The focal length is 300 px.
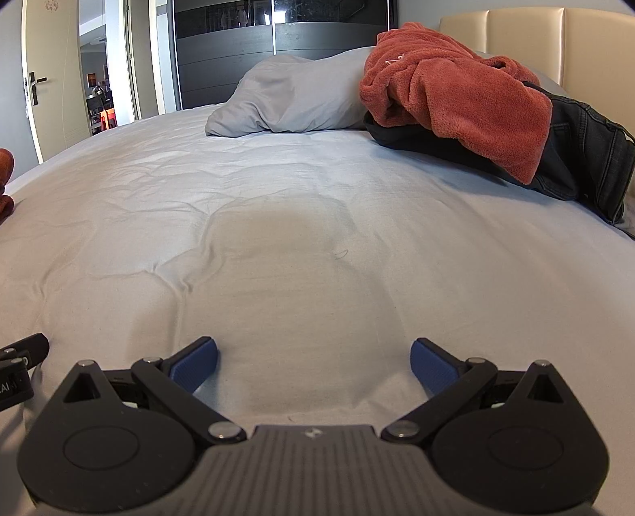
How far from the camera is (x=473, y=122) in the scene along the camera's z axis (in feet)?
0.82

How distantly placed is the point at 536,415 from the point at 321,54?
8.049 ft

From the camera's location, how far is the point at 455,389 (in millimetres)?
67

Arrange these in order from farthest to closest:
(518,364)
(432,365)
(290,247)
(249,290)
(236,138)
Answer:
(236,138) → (290,247) → (249,290) → (518,364) → (432,365)

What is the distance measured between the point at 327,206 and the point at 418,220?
79mm

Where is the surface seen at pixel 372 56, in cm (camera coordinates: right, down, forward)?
(7.6, -28.4, 35.3)

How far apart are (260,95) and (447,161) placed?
16.35 inches

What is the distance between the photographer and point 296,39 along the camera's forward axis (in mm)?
1835

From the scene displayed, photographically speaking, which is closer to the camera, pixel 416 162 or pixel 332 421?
pixel 332 421

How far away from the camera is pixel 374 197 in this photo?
0.28 meters

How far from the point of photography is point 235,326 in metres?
0.15

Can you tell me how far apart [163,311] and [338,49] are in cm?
240.0

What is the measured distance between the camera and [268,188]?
0.30 metres

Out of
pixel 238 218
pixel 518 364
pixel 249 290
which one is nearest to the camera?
pixel 518 364

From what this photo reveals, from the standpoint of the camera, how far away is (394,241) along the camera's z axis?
216 mm

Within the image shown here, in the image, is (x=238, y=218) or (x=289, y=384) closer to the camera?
(x=289, y=384)

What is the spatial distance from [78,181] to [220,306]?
48.6cm

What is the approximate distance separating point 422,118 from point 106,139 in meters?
1.06

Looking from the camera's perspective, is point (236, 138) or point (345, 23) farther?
point (345, 23)

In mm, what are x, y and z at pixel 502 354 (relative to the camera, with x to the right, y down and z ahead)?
(96, 49, 130)

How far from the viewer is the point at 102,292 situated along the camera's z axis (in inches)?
6.71

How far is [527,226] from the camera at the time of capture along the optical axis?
9.52 inches

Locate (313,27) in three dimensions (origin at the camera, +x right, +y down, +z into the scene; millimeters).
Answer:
(-30, -1731, 1791)
